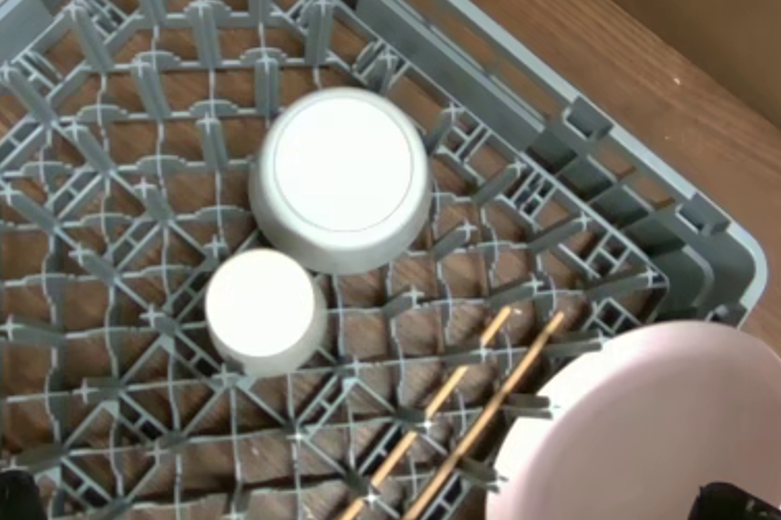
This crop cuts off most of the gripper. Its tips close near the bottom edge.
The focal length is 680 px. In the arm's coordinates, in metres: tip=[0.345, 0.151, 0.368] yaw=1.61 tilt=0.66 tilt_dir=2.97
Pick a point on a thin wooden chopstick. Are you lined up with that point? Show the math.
Thin wooden chopstick: at (502, 318)
Going straight down, the gripper lands at: (276, 422)
Gap right in the picture ≈ 0.154 m
Gap up in the picture ≈ 0.072 m
Picture right, in the arm's axes = (cos(yaw), sin(yaw)) = (cos(1.61), sin(1.61)) = (-0.039, 0.999)
Picture up, in the arm's axes = (-sin(yaw), cos(yaw)) = (-0.999, -0.039)
Move = gap right × picture right + gap up × picture up = 0.154 × (-0.039, 0.999) + 0.072 × (-0.999, -0.039) = (-0.078, 0.151) m
New position = tip + move = (0.345, 0.151) + (-0.078, 0.151) = (0.267, 0.302) m
Length of the move = √((-0.078)² + 0.151²) = 0.170 m
Lined up (within 0.02 m)? 0.170 ≥ 0.02, so no
